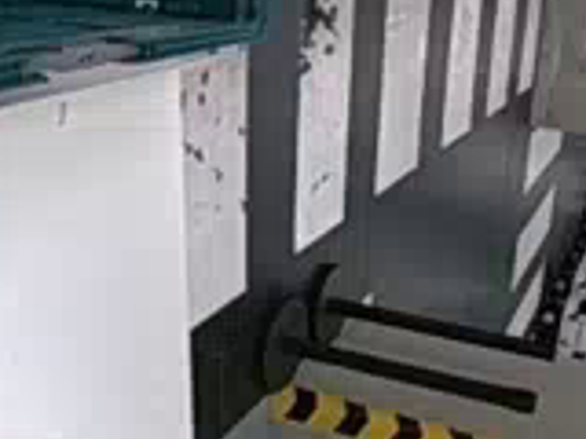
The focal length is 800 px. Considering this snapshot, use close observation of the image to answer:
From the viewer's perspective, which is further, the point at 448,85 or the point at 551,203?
the point at 551,203

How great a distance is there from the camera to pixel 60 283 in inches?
23.53

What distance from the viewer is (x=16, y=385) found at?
577 millimetres

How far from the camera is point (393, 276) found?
12.619 ft

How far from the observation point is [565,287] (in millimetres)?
9674

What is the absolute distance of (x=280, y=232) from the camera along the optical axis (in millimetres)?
2628

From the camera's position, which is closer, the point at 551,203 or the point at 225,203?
the point at 225,203

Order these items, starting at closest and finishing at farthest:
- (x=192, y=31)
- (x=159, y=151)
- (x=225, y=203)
(x=192, y=31)
(x=159, y=151)
(x=225, y=203)

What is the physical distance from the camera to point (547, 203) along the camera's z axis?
27.306ft

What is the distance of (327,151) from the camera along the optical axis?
2.854 m

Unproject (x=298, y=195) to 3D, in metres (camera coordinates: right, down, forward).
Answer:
(0.026, -0.081, 2.711)

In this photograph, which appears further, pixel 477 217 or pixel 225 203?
pixel 477 217

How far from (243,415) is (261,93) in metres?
1.058

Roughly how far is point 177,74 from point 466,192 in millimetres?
4367

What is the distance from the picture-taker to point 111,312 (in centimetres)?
65.4

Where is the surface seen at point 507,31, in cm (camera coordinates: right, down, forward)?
(139.4, -122.8, 503.1)

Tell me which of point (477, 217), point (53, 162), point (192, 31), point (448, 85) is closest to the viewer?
point (192, 31)

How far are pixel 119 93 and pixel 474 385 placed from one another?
2.033 m

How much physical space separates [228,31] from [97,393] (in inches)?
13.55

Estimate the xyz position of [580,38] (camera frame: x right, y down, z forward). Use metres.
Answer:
(2.618, -1.655, 6.973)

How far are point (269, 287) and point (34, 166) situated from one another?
2.094m

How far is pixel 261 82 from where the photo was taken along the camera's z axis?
2.334 meters

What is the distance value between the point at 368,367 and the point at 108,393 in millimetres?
1952
